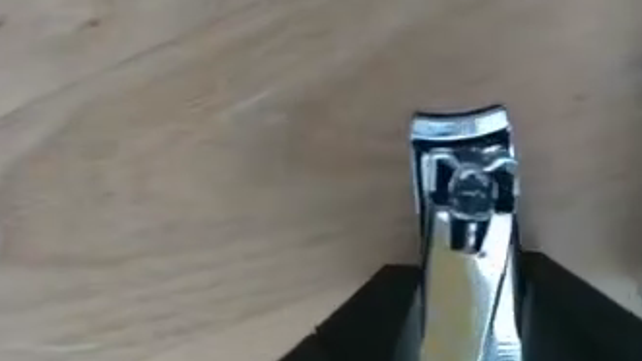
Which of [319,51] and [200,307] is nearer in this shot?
[319,51]

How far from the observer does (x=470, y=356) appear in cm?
9.7

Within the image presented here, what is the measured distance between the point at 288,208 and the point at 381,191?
0.54 inches

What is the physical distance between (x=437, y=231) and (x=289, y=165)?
0.075 feet

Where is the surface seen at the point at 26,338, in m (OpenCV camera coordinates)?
(-0.047, 0.026, 0.110)

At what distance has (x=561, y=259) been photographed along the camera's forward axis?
0.087 meters

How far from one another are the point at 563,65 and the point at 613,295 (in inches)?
1.46

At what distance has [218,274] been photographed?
0.098 metres

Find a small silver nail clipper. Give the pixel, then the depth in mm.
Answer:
(460, 257), 90 mm

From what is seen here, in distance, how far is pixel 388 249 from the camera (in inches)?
3.63

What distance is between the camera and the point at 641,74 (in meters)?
0.074

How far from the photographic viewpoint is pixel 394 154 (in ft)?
0.279

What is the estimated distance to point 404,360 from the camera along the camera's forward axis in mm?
79

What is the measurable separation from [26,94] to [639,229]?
0.085m

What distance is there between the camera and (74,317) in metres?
0.106

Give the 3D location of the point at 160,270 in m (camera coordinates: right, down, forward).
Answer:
(-0.024, 0.014, 0.099)

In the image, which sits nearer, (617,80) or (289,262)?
(617,80)
